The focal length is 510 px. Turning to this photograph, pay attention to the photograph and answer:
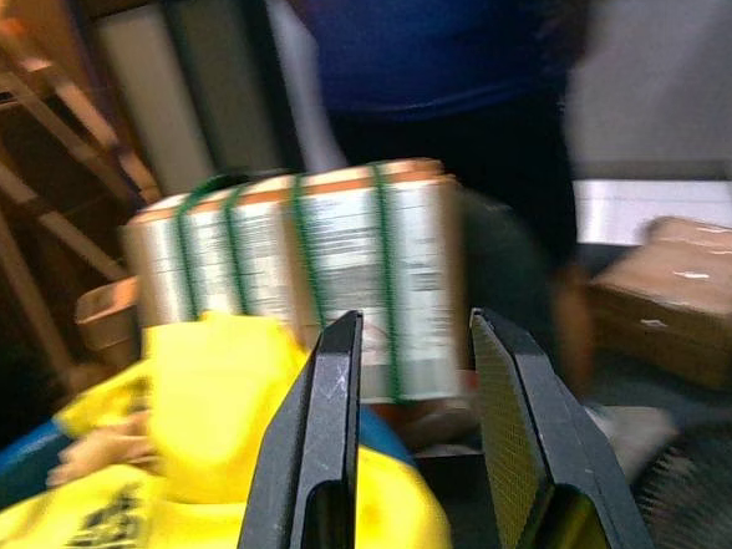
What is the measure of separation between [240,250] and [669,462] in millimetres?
383

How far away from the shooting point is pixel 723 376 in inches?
35.69

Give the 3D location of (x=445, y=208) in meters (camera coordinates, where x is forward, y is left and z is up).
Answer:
(0.320, -0.050, 0.042)

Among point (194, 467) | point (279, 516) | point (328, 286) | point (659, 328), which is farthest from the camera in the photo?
point (659, 328)

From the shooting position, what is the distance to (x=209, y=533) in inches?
9.75

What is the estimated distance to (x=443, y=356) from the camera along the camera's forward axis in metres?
0.34

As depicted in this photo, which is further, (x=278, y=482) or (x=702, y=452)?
(x=702, y=452)

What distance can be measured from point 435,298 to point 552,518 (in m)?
0.26

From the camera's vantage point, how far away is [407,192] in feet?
1.05

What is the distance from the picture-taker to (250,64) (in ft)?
2.85

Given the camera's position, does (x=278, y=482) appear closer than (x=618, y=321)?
Yes

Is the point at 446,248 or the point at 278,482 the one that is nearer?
the point at 278,482

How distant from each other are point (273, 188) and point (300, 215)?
0.03 m

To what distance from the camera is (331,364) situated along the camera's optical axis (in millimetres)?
84

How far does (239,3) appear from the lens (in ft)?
2.71

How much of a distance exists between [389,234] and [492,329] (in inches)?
9.08

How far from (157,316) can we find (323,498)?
1.047ft

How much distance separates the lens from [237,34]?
84.1 centimetres

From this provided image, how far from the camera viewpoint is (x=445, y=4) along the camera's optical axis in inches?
22.07

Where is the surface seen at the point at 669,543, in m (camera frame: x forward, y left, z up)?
(0.416, -0.246, -0.218)

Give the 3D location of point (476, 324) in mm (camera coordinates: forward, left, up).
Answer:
(109, -24, -11)

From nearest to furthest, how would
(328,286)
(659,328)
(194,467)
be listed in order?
(194,467) → (328,286) → (659,328)

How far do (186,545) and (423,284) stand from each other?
0.632 ft
